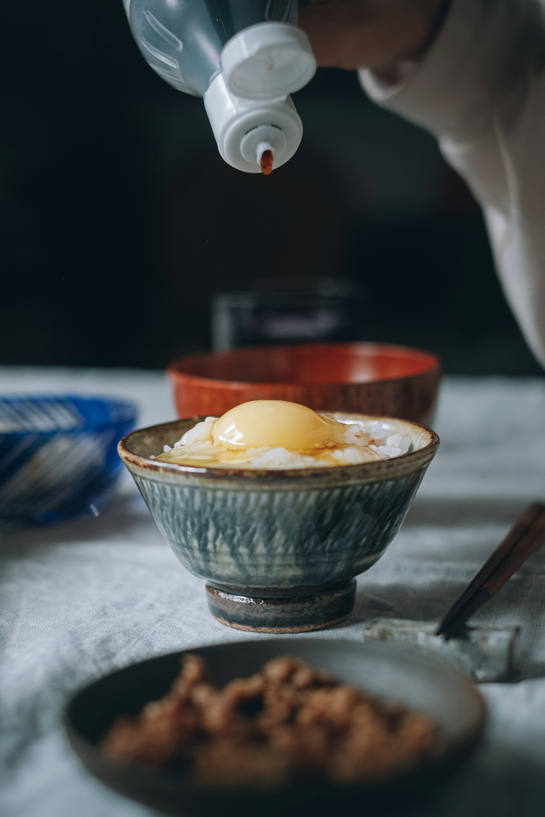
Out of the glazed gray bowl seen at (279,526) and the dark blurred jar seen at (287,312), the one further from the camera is the dark blurred jar.
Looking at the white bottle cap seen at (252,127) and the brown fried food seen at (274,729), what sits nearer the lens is the brown fried food.
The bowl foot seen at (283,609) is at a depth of 38 cm.
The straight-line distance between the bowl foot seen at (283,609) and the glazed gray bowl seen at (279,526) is 4 cm.
